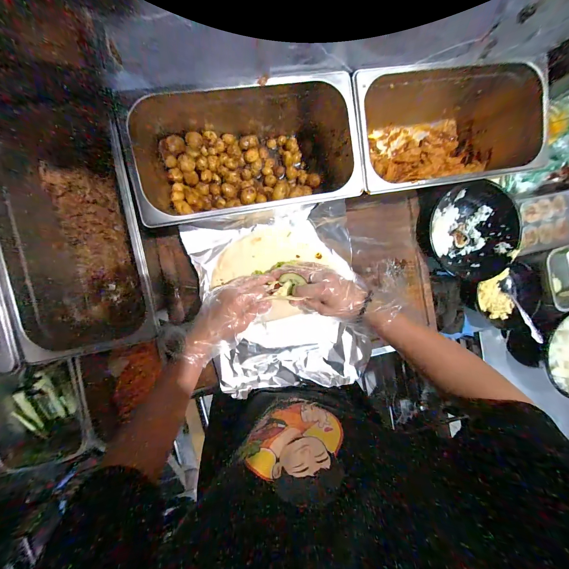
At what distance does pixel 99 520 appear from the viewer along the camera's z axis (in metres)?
0.391

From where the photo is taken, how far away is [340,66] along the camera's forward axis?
341 mm

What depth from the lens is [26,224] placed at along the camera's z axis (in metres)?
0.335

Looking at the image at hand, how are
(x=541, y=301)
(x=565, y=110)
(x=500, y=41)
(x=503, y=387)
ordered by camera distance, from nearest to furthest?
1. (x=503, y=387)
2. (x=500, y=41)
3. (x=565, y=110)
4. (x=541, y=301)

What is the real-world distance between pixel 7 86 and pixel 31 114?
0.030 meters

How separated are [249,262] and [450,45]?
436 millimetres

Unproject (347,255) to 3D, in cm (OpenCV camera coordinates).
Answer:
(12.0, -5.5, 46.8)

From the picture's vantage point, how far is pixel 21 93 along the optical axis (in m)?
0.315

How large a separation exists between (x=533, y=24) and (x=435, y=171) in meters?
0.200

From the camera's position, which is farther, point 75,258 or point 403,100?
point 403,100

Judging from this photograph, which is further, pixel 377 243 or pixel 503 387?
pixel 377 243

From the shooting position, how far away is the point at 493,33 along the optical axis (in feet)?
1.092

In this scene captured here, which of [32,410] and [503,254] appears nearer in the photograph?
[32,410]

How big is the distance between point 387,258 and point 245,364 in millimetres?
345

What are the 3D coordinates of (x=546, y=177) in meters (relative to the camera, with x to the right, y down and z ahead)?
(0.582, -0.238, 0.543)

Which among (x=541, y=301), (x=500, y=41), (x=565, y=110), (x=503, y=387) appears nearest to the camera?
(x=503, y=387)

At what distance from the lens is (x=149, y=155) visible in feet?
1.200

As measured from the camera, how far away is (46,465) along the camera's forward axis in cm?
40.1

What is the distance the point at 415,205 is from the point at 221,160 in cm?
38.3

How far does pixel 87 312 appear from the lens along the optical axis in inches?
15.96

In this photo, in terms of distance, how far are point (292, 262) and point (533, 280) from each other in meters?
0.525

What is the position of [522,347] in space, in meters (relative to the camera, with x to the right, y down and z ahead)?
(0.528, 0.139, 0.542)

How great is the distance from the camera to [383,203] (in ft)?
1.596
